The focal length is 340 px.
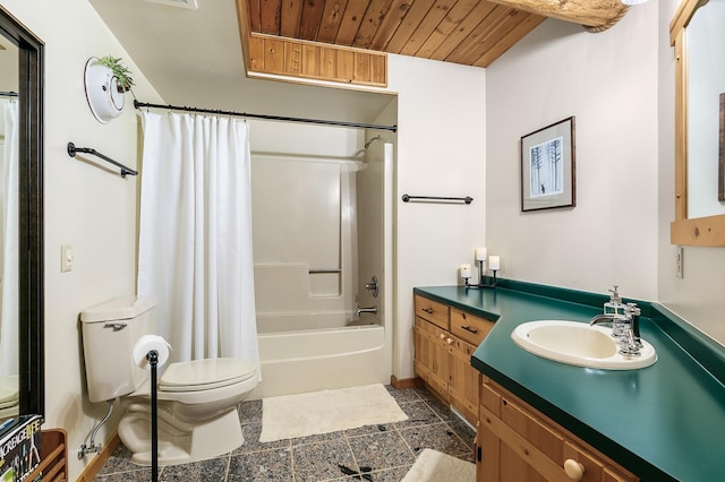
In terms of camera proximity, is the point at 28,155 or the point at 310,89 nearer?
the point at 28,155

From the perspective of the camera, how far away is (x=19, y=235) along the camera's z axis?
1172mm

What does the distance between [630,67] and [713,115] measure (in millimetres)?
767

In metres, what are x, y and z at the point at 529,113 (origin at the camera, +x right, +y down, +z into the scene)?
(1.13, -0.86, 2.28)

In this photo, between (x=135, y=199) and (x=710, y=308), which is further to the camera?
(x=135, y=199)

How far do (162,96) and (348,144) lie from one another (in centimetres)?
167

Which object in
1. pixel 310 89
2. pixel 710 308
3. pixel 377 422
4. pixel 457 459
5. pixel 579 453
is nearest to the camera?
pixel 579 453

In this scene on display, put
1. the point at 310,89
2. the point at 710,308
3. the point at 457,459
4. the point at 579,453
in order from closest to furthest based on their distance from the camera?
the point at 579,453 → the point at 710,308 → the point at 457,459 → the point at 310,89

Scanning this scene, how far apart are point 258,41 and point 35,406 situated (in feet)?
7.56

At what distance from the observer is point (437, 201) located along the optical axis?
2625 mm

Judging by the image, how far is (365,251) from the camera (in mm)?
3279

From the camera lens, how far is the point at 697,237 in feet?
3.64

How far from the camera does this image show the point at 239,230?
2205 millimetres

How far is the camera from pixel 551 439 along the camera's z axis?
2.55ft

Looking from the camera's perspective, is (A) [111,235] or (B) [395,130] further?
(B) [395,130]

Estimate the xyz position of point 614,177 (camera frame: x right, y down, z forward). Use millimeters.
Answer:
(1286, -327, 1726)

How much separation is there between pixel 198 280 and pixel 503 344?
179 centimetres

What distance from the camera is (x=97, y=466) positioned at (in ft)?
5.43

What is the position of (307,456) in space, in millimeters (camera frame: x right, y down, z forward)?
(-286, 1123, 1759)

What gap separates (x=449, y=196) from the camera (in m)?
2.66

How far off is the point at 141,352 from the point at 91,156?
0.94 metres

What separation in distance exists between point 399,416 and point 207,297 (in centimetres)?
143

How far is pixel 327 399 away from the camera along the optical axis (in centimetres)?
234
